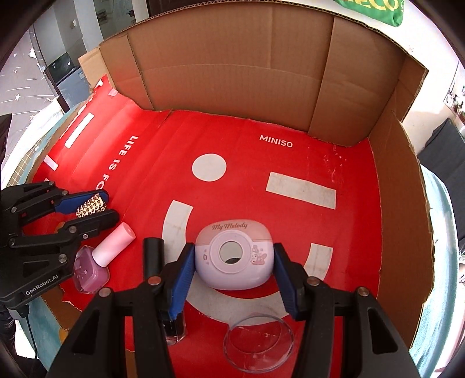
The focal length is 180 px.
Give the 3D coordinates of the pink compact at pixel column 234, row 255 relative to the camera origin, in m, with the axis convention x forward, y left, z up.

(0.098, -0.001, -0.030)

Hey, could you tell me where the pink nail polish bottle sits relative to the gripper camera? Give me x, y, z in m, with the axes defined as x forward, y left, z up.

(0.099, 0.113, -0.059)

